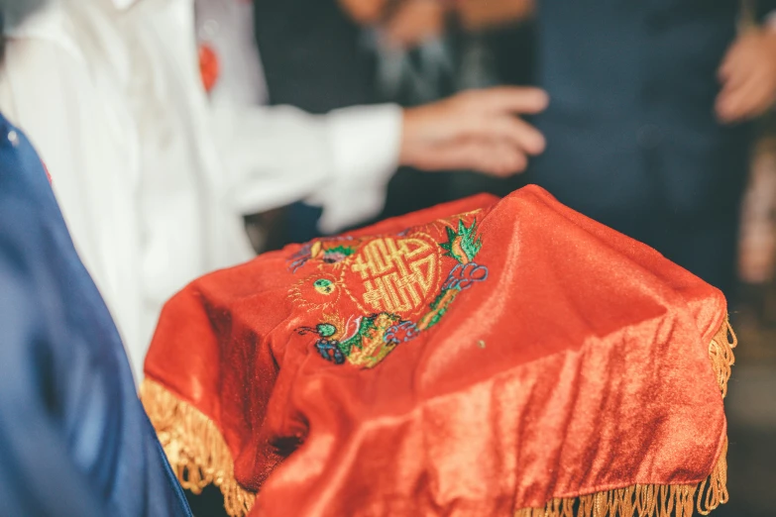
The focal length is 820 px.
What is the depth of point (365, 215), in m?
0.954
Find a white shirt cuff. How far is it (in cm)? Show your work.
Location: (359, 164)
Opposite edges: (336, 232), (379, 105)
Size in pixels = √((379 − 336)² + (232 − 105)²) = 134 px
Real size ≈ 15.0 cm
Distance = focal length × real size / size in pixels = 820 × 15.0 / 134 = 91.8 cm
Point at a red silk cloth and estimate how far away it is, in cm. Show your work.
Location: (451, 364)
Opposite edges: (146, 372), (709, 361)
Size in pixels = √((709 − 146)² + (372 − 361)²) = 563 px
Real size ≈ 39.1 cm
Distance = focal length × real size / size in pixels = 820 × 39.1 / 563 = 56.9 cm
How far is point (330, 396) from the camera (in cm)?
55.7
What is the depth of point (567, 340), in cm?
55.3
